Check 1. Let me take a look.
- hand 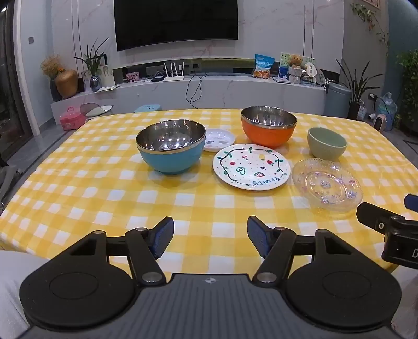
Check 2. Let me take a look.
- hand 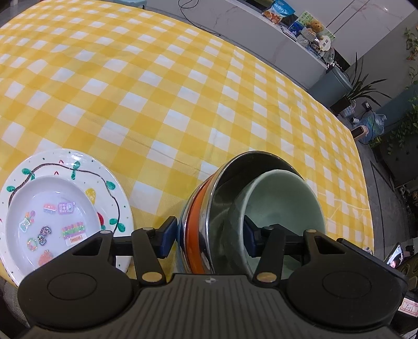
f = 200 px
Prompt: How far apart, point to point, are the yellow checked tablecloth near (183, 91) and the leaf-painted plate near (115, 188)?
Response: Approximately 175 mm

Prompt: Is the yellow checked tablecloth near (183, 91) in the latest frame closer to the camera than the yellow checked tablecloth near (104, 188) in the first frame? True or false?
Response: True

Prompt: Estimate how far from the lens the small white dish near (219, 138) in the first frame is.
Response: Approximately 443 mm

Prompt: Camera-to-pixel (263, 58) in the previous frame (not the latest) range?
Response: Approximately 1560 mm

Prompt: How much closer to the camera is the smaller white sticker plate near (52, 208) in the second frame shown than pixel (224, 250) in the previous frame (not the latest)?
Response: 100 mm

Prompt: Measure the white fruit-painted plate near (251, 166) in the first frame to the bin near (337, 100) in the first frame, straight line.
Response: Approximately 1548 mm

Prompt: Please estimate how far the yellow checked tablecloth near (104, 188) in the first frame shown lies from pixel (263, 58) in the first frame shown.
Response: Approximately 1808 mm

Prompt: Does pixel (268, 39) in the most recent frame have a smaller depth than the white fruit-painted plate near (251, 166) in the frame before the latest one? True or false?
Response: False

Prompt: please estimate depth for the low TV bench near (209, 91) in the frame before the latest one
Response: Approximately 1606 mm

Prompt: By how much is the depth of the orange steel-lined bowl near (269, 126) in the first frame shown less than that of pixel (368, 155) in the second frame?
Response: 1383 mm

